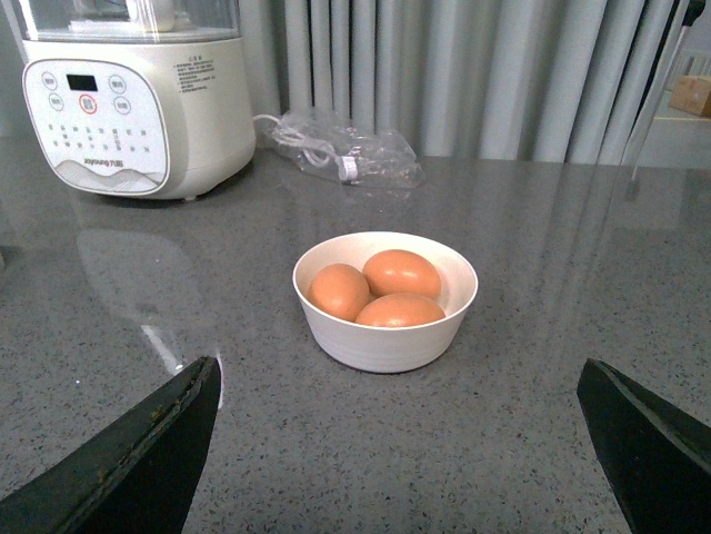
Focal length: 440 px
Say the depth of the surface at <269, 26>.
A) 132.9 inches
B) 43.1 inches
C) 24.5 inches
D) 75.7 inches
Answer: C) 24.5 inches
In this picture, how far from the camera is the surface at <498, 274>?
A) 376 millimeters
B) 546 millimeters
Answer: A) 376 millimeters
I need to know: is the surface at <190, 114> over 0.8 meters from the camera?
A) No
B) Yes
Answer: A) No
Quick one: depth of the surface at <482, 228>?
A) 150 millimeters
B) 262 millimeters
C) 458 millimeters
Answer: C) 458 millimeters
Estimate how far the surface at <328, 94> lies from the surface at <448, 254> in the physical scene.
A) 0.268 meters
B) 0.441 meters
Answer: B) 0.441 meters
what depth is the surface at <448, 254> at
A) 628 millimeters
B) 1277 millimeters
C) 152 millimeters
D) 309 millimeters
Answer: D) 309 millimeters
